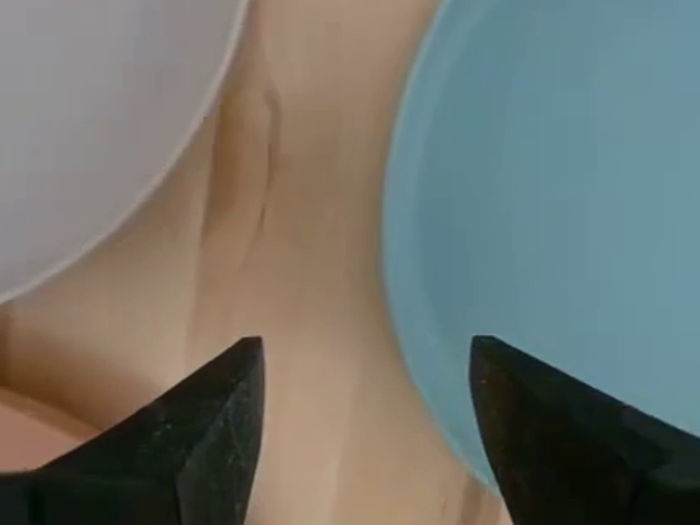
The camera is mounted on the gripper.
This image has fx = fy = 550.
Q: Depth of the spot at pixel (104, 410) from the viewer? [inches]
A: 5.3 inches.
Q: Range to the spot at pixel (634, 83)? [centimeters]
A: 13.9 centimeters.
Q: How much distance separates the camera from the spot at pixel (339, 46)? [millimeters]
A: 128 millimeters.
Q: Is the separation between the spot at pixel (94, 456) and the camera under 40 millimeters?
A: No.
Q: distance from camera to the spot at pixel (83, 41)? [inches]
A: 4.7 inches.
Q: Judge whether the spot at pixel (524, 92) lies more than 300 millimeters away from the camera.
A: No.
